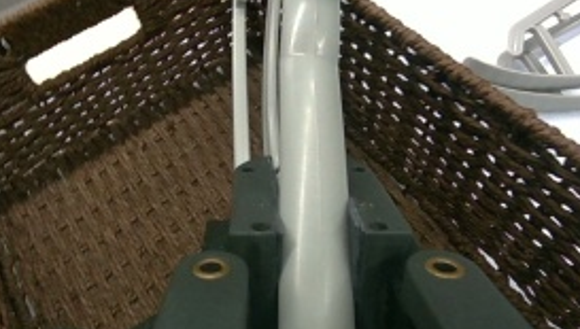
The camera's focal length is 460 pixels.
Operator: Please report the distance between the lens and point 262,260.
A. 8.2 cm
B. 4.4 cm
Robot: A
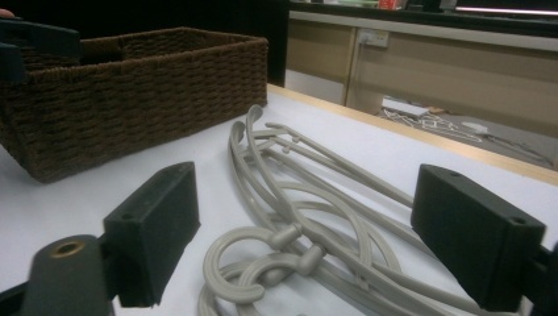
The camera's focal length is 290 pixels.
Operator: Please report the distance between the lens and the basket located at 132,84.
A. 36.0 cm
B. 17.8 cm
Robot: A
